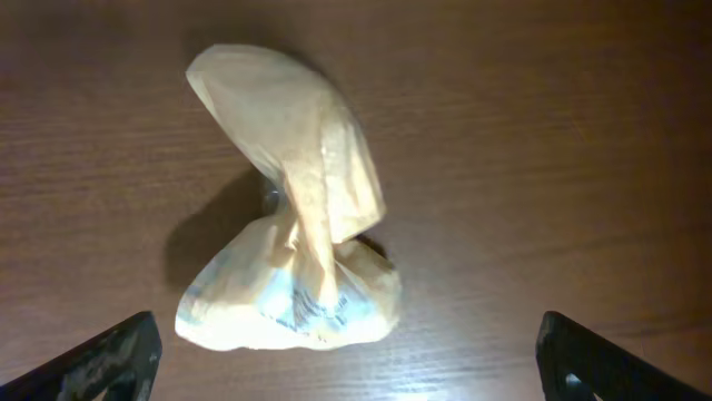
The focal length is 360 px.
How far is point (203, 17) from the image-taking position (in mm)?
220

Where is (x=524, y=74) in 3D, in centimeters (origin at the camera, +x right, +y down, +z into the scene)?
(12.4, -9.0, 25.8)

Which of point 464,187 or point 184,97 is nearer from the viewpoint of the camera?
point 184,97

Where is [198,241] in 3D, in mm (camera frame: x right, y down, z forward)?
(-97, 26, 227)

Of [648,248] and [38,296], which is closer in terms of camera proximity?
[38,296]

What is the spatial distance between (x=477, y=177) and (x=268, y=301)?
0.165 metres

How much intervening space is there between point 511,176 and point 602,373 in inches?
8.18

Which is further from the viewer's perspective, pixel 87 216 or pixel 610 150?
pixel 610 150

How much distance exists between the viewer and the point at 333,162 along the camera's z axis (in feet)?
0.548

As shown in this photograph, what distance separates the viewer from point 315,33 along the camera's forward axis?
0.761 feet

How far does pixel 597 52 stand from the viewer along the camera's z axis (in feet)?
0.877

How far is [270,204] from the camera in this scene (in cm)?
23.0

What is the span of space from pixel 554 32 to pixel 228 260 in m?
0.272

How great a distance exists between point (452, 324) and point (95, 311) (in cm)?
23.4

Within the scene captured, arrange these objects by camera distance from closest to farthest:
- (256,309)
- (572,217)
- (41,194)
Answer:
(256,309)
(41,194)
(572,217)

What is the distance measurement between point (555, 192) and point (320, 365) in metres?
0.211

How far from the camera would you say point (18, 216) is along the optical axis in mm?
210

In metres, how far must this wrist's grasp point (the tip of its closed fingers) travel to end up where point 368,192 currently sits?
0.106

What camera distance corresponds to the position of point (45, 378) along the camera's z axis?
6.2 cm

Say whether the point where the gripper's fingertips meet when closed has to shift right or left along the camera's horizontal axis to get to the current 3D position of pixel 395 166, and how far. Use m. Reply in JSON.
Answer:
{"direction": "right", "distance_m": 0.029}

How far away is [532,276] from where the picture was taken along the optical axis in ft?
0.880

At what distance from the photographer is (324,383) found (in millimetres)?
246

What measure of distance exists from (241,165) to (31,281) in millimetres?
141

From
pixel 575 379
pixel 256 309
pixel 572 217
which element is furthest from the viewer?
pixel 572 217

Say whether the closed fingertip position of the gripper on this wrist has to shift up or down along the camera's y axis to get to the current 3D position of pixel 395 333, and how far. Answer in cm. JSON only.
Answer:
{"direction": "down", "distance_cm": 5.9}

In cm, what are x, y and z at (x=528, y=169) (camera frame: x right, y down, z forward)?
(12.9, -2.2, 26.3)

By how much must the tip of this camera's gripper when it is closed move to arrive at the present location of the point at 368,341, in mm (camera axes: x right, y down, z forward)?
(11, 64, 155)
